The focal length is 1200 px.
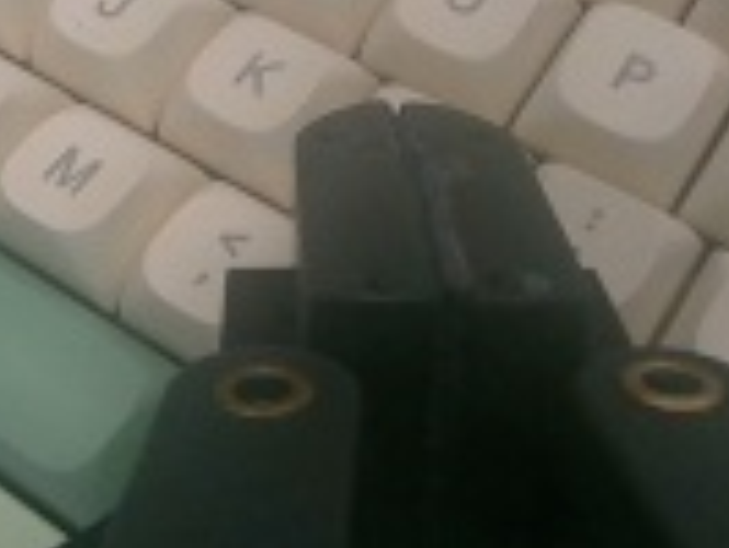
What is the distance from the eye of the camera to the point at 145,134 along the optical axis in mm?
129

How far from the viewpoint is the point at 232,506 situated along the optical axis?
0.063m

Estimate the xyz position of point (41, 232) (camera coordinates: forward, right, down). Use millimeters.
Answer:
(118, -32, -4)

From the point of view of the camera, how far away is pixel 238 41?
0.410ft

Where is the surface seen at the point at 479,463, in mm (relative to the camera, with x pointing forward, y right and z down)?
(80, 7, 12)

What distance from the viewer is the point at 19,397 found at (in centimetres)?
11.2

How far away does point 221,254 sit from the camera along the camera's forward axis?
114 mm

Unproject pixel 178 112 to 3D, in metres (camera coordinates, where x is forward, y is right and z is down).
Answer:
(0.124, -0.020, -0.017)

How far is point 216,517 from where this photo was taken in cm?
6.2

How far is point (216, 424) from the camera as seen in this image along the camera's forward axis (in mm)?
70

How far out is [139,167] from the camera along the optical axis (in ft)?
0.392

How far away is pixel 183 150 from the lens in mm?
126
